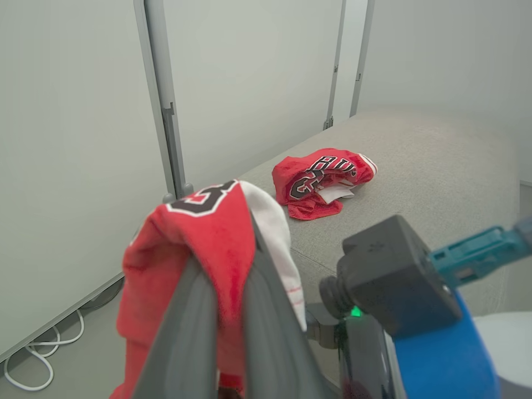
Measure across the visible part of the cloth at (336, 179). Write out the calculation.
True size ≈ 18.6 cm
Endpoints: (276, 193), (377, 170)
Size in the image = √((377 - 276)² + (193 - 170)²) = 104 px
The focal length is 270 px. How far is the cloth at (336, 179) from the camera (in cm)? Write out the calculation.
Depth = focal length × true size / size in the image = 270 × 18.6 / 104 = 48.3 cm
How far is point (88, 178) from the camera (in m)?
0.619
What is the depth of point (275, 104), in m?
1.104
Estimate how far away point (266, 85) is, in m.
1.017
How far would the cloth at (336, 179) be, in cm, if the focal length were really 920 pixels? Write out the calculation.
Depth = focal length × true size / size in the image = 920 × 18.6 / 104 = 164.5 cm
